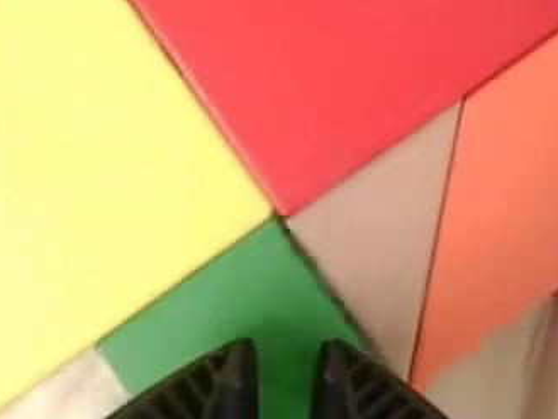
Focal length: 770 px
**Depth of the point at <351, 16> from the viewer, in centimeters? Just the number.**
12.7

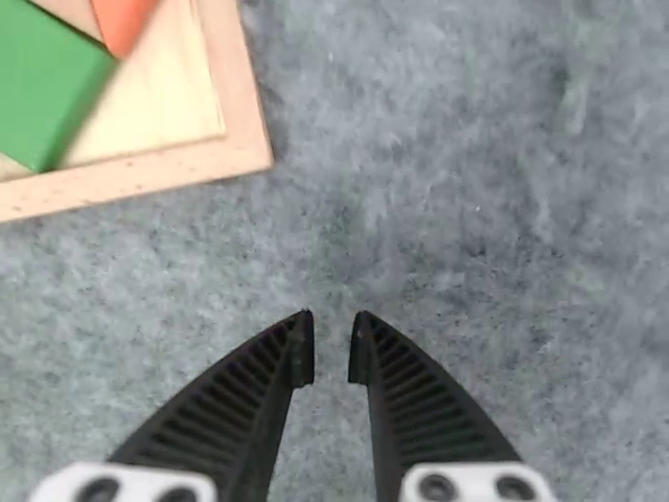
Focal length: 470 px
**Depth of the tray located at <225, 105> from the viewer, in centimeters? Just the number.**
12.7

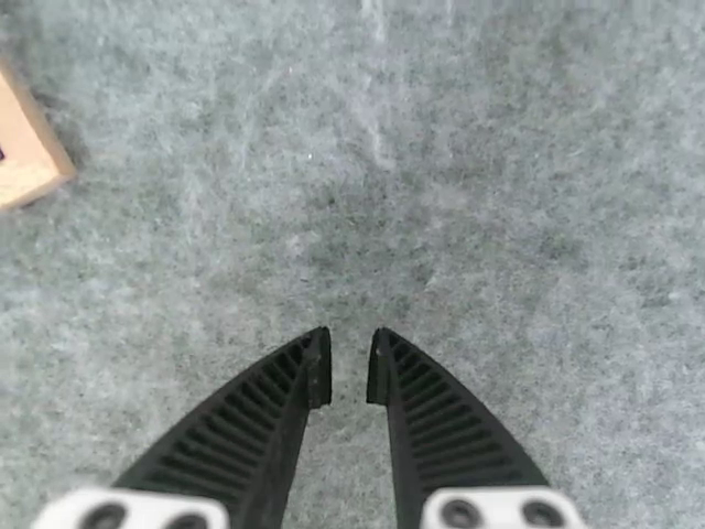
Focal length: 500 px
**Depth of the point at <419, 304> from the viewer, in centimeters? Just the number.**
14.1

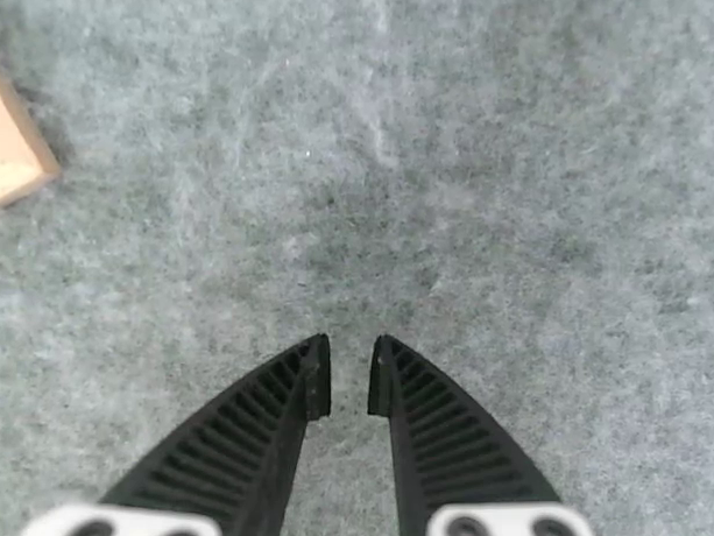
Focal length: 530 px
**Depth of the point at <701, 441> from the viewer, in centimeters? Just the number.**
15.2

